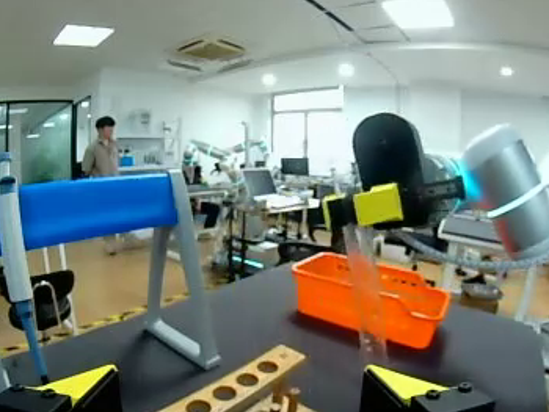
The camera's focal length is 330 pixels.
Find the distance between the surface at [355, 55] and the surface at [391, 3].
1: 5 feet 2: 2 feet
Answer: 1
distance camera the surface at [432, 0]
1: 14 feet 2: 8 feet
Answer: 2
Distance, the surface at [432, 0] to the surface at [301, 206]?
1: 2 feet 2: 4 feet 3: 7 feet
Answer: 3
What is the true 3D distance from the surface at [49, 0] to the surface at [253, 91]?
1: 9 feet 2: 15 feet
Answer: 2
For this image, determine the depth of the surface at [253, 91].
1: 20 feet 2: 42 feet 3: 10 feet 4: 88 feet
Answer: 1
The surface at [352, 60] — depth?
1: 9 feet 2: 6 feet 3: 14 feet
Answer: 3
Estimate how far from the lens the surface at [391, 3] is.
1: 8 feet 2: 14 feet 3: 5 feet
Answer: 1
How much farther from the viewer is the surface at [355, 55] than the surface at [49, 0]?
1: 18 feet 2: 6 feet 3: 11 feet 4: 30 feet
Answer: 2
